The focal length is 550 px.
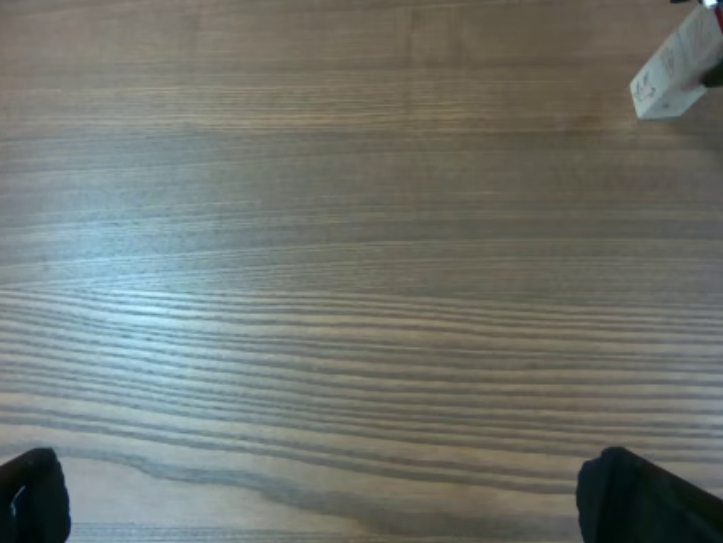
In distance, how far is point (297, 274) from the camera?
372 mm

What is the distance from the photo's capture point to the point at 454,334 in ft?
1.184

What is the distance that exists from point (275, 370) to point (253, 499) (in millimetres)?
82

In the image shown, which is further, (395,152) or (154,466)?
(395,152)

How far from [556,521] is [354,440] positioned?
131 millimetres

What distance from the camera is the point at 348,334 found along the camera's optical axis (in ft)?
1.187

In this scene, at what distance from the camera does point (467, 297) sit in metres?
0.366

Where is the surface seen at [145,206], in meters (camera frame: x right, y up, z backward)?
(-0.155, 0.047, -0.386)

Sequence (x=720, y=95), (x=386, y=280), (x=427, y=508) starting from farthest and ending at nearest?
1. (x=720, y=95)
2. (x=386, y=280)
3. (x=427, y=508)

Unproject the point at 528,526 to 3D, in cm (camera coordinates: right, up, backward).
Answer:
(10.1, -15.5, -33.3)

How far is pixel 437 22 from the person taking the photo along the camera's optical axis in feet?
1.363

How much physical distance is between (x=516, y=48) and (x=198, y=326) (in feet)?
0.996

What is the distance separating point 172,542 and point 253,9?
386mm

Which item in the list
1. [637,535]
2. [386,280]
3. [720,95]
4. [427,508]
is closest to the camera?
[637,535]

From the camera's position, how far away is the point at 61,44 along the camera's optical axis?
0.421 m

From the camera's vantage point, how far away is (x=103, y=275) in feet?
1.231

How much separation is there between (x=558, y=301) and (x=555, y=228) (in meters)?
0.049

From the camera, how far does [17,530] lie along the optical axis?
0.078 m

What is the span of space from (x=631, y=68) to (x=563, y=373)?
0.225 m

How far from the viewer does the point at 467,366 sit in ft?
1.168

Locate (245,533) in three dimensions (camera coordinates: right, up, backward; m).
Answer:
(-0.073, -0.164, -0.334)

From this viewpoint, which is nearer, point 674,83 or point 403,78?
point 674,83

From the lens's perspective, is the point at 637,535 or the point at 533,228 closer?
the point at 637,535
